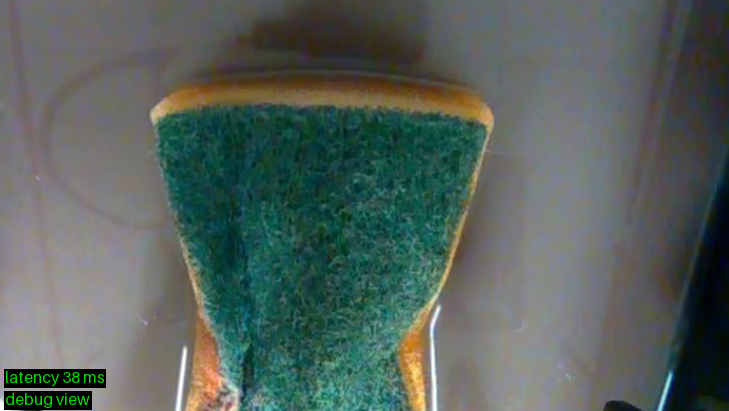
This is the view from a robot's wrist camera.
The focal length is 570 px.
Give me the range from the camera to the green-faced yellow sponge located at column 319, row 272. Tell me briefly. Maybe 9.2 centimetres.
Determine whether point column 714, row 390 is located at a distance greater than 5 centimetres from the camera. Yep.
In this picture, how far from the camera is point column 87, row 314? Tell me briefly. The camera is 11.9 centimetres from point column 87, row 314.
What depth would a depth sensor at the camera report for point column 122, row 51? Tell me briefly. Somewhere near 10.5 centimetres.
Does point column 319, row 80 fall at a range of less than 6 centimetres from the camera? Nope.
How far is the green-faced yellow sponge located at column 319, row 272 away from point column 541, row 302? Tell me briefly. It's about 5.4 centimetres.
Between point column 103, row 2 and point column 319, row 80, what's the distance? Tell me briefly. The distance is about 4.3 centimetres.
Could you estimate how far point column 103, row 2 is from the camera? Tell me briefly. Estimated at 10.3 centimetres.
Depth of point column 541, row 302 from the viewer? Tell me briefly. Somewhere near 12.1 centimetres.
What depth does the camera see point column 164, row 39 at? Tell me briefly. About 10.5 centimetres.
